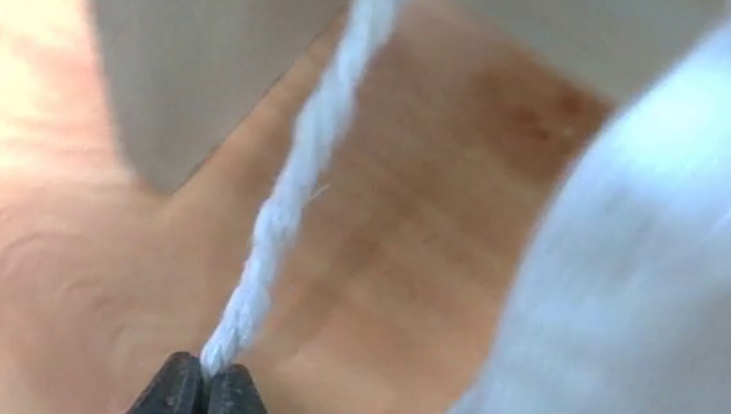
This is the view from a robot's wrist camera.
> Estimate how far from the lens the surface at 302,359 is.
154 mm from the camera.
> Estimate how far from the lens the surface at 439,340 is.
161 mm from the camera.
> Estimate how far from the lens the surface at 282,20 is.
168 mm from the camera.
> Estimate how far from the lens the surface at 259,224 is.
163 mm from the camera.
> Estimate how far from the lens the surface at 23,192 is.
159 mm from the camera.
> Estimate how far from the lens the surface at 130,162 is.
154 mm from the camera.
